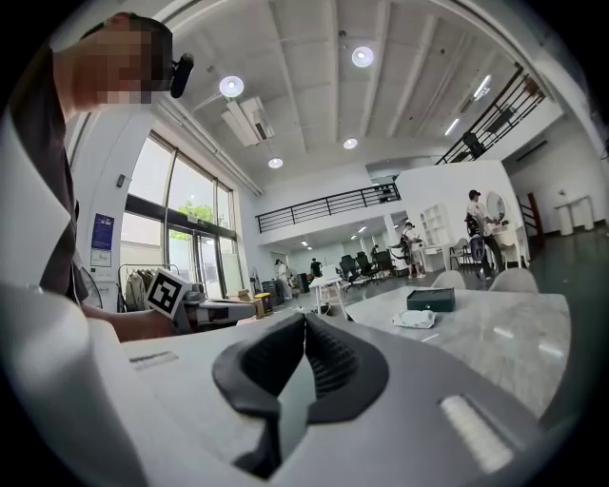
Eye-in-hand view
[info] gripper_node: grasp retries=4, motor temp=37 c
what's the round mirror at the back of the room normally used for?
it's for looking at your own reflection, like when doing your hair or makeup.
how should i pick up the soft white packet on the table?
grip it gently around the middle so you don't squash or tear it.
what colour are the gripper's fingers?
black
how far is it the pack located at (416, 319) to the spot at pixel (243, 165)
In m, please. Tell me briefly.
7.08 metres
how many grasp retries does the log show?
4 retries
